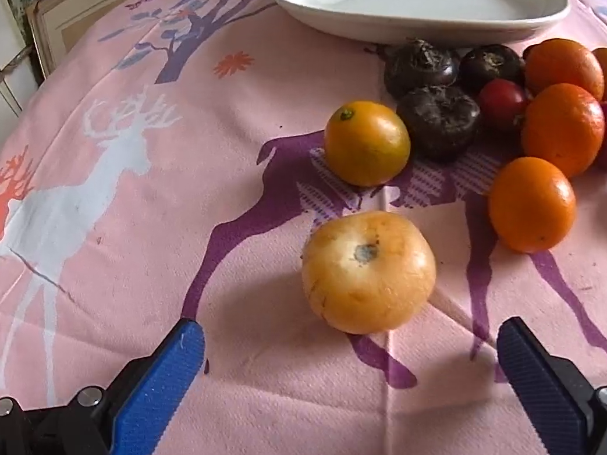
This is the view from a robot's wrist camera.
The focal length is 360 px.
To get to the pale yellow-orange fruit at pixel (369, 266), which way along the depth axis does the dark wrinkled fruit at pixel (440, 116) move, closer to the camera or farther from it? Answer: closer
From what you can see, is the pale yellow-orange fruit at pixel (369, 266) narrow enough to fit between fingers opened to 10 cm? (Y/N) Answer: Y.
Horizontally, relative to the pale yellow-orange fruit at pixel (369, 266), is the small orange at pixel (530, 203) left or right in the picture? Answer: right
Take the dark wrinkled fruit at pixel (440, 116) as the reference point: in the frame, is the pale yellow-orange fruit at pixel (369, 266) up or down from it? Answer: down
